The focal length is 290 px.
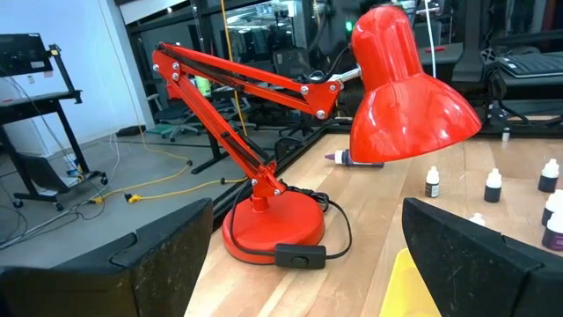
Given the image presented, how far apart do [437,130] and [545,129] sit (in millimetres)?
548

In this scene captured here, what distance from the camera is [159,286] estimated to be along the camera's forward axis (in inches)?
2.72

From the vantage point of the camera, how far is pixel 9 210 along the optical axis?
2.407 metres

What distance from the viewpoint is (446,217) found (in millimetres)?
85

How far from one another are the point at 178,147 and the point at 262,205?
3533 mm

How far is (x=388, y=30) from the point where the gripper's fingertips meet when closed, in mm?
214

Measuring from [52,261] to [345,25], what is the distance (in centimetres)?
213.7

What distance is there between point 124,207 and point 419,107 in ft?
8.180

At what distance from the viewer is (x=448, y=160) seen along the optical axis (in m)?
0.550

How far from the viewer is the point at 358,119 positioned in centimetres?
27.8

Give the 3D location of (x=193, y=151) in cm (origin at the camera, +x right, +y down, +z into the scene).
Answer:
(-110.4, -13.0, 348.3)

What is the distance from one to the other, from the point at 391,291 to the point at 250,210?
0.223 metres

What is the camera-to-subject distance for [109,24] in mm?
3620

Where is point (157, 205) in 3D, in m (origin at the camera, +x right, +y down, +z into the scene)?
(-1.004, 0.347, 2.239)

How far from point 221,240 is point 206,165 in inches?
102.19

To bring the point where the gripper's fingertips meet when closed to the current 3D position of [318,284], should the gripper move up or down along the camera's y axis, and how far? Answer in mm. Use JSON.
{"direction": "down", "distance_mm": 117}

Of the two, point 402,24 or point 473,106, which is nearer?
point 402,24

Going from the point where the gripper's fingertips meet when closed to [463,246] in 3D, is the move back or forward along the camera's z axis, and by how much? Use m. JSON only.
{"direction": "back", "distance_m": 0.035}

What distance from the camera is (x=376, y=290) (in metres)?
0.296

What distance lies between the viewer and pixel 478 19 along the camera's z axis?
55.4cm

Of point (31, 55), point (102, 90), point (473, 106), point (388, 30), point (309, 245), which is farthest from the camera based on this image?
point (102, 90)

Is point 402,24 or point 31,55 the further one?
point 31,55

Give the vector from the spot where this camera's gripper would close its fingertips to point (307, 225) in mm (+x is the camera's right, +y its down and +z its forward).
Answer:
(21, 66, 267)

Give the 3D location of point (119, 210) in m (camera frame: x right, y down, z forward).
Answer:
(-1.299, 0.387, 2.226)

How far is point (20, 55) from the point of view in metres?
2.031

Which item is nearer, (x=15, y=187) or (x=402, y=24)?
(x=402, y=24)

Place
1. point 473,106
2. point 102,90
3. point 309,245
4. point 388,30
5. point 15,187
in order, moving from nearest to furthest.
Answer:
point 388,30 → point 309,245 → point 473,106 → point 15,187 → point 102,90
